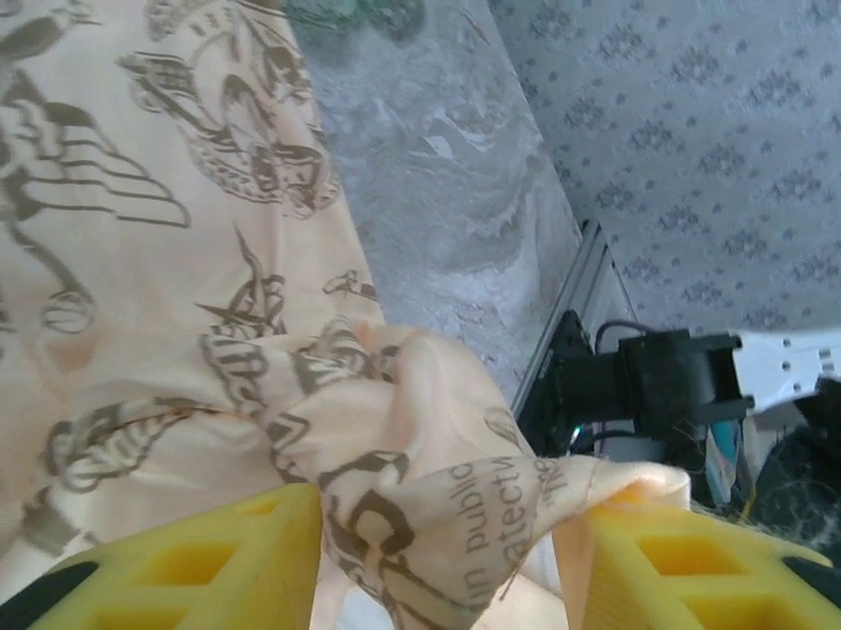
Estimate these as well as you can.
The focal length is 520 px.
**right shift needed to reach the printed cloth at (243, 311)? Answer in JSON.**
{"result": false}

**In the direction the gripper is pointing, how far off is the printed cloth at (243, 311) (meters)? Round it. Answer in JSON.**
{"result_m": 0.14}

